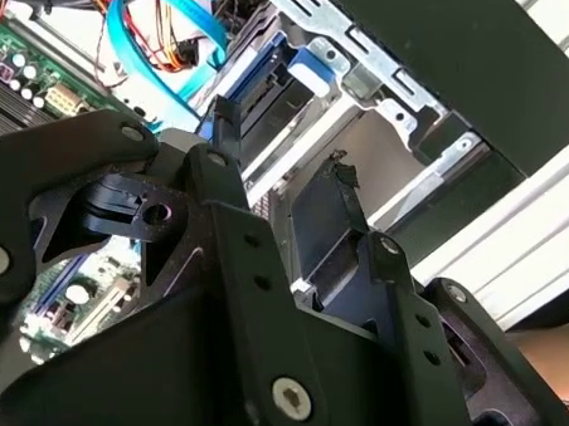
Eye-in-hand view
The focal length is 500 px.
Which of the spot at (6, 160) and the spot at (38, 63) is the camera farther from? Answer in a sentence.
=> The spot at (38, 63) is deeper.
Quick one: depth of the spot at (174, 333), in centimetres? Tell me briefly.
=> Roughly 7.2 centimetres from the viewpoint.
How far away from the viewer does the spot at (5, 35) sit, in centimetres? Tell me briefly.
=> Approximately 30.8 centimetres.
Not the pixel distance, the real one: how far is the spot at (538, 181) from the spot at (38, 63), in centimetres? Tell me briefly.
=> About 37.5 centimetres apart.
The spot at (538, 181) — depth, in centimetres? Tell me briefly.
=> Looks like 39.5 centimetres.
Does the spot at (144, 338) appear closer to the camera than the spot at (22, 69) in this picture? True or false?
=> True.
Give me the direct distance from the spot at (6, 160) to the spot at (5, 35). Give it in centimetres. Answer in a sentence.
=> I get 28.8 centimetres.
